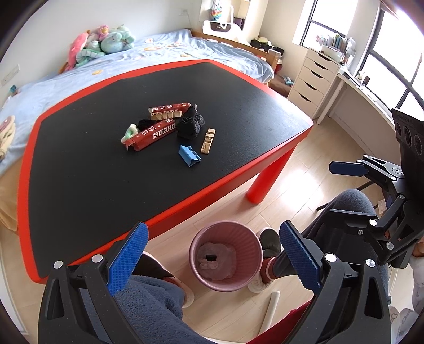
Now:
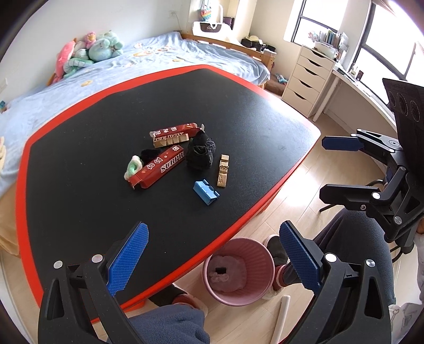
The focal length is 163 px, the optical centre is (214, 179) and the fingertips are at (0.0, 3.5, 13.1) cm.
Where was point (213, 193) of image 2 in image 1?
[196, 157]
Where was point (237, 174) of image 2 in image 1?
[221, 145]
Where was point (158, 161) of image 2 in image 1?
[152, 129]
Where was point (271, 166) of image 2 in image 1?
[256, 142]
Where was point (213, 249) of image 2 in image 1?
[191, 205]
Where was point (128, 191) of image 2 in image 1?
[122, 152]
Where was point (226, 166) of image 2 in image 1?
[212, 137]
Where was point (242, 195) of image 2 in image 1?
[223, 162]
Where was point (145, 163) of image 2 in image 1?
[140, 130]
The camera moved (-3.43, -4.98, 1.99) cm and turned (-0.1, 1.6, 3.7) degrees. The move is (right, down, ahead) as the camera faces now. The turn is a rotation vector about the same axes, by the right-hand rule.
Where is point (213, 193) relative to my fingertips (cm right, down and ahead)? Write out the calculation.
In image 1: (196, 157)
Lens distortion: small
Corrected for the turn = (196, 157) rotated by (0.1, -1.6, -3.7) degrees = (190, 158)
Disparity in y = 158 − 193 = -35 px
Pixels from centre = 158 − 179 = -21 px
Depth = (focal length × move down − pixels from centre × move ahead) ÷ disparity = (163 × (-4.98) − (-21) × 1.99) ÷ (-35) = (-811.74 − (-41.79)) ÷ (-35) = -769.95 ÷ (-35) = 22.0 cm
Right of the camera = (x − centre x) × depth ÷ focal length = (213 − 214) × 22.0 ÷ 163 = -0.1 cm
Down from the camera = (y − centre y) × depth ÷ focal length = (193 − 179) × 22.0 ÷ 163 = 1.9 cm
Offset = (right, down, depth) − fingertips = (-0.1, 1.9, 22.0) − (0.0, 3.5, 13.1) = (-0.1, -1.6, 8.9) cm
Between the fingers? no
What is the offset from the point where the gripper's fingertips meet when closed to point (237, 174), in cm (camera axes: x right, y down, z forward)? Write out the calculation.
In image 1: (221, 145)
Lens distortion: small
Corrected for the turn = (221, 145) rotated by (0.1, -1.6, -3.7) degrees = (214, 144)
Disparity in y = 144 − 174 = -30 px
Pixels from centre = 144 − 179 = -35 px
Depth = (focal length × move down − pixels from centre × move ahead) ÷ disparity = (163 × (-4.98) − (-35) × 1.99) ÷ (-30) = (-811.74 − (-69.65)) ÷ (-30) = -742.09 ÷ (-30) = 24.7 cm
Right of the camera = (x − centre x) × depth ÷ focal length = (237 − 214) × 24.7 ÷ 163 = 3.5 cm
Down from the camera = (y − centre y) × depth ÷ focal length = (174 − 179) × 24.7 ÷ 163 = -0.8 cm
Offset = (right, down, depth) − fingertips = (3.5, -0.8, 24.7) − (0.0, 3.5, 13.1) = (3.5, -4.3, 11.6) cm
Between the fingers? no
